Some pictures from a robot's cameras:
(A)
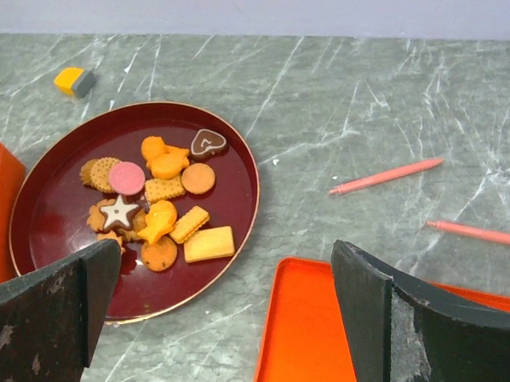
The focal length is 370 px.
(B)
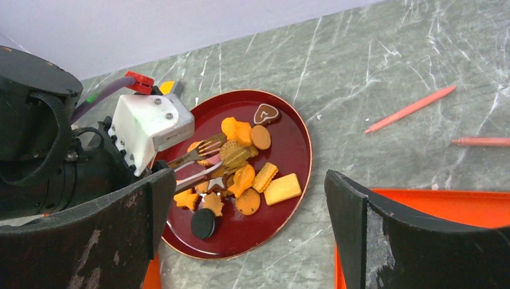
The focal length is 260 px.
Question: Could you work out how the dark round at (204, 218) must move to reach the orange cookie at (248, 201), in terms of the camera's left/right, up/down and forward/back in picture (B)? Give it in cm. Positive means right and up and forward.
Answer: (+6.8, +2.6, +0.0)

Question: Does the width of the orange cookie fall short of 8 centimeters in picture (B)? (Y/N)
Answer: Y

